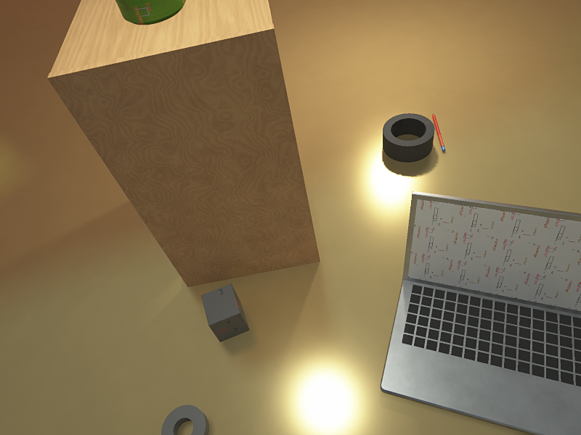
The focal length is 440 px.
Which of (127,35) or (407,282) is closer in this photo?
(127,35)

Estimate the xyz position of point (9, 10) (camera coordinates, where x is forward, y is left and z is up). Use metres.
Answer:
(1.944, 1.242, 0.917)

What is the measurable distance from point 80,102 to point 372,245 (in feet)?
1.839

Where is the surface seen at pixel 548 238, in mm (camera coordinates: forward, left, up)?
(638, -375, -31)

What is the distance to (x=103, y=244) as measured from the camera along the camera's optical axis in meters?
0.970

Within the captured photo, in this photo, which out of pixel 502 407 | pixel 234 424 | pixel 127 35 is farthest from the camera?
pixel 234 424

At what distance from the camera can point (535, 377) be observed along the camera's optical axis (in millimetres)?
648

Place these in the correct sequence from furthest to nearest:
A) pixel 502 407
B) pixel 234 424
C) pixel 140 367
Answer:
pixel 140 367 → pixel 234 424 → pixel 502 407

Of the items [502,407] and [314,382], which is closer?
[502,407]

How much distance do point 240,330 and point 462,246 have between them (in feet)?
1.306

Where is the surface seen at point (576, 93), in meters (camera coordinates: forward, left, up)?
(1.030, -0.670, 0.290)

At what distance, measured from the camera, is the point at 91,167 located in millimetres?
1148

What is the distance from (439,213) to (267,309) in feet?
1.139

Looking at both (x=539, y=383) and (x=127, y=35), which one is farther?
(x=539, y=383)

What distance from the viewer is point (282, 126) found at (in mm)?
593

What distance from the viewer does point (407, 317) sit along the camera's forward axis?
0.738 m

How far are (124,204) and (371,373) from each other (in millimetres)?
681

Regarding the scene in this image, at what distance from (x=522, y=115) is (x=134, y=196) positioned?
0.871 meters

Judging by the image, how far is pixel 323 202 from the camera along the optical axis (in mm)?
944

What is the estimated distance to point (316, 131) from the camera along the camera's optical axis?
3.592 feet

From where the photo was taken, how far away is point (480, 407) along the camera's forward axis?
2.084ft

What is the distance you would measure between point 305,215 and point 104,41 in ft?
1.270

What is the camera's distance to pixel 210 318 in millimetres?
733
